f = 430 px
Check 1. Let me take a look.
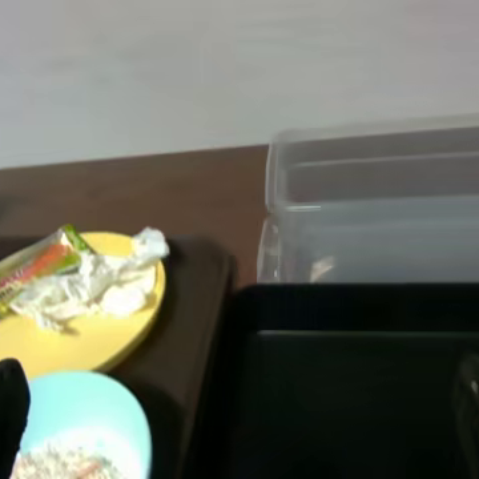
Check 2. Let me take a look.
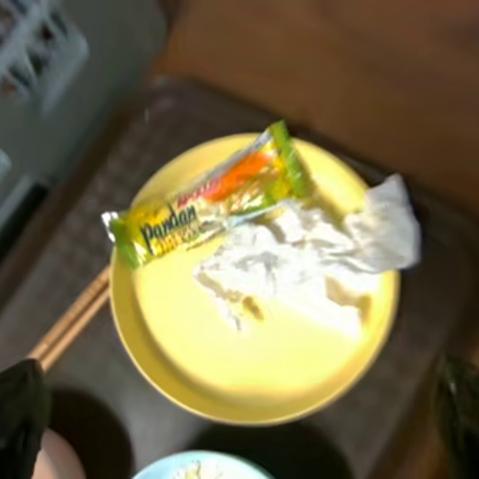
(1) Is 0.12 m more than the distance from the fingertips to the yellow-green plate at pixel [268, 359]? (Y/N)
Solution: N.
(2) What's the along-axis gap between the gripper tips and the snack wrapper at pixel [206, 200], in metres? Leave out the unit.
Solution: 0.204
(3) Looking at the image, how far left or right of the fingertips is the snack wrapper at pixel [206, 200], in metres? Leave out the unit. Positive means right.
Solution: -0.018
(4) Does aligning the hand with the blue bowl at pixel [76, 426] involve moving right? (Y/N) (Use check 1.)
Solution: N.
